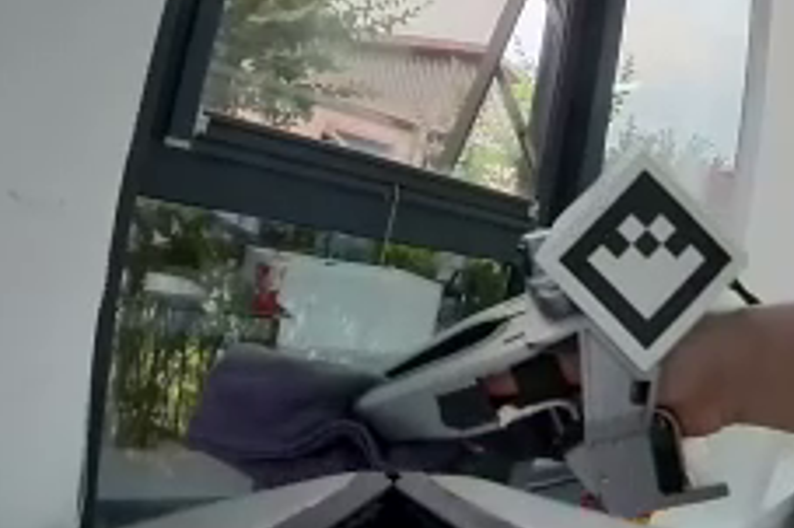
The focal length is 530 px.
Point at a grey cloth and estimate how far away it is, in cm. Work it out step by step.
Position in the image: (271, 414)
Edge pixels: (197, 402), (488, 465)
Apparent span = sqrt((488 - 197)^2 + (465 - 402)^2) = 298 px
True span: about 15.4 cm
Distance = focal length * true span / apparent span = 530 * 15.4 / 298 = 27.4 cm
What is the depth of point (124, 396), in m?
0.771
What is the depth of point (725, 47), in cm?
153.2
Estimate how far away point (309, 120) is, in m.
0.795
